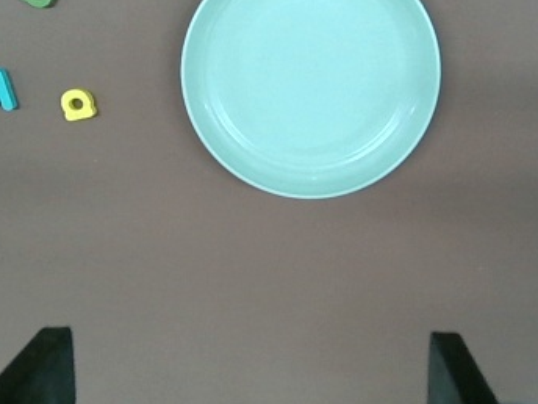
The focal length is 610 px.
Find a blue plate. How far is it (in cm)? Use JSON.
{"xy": [312, 66], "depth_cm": 48.4}
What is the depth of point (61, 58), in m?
0.490
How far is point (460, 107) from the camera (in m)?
0.493
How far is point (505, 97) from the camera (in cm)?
49.0
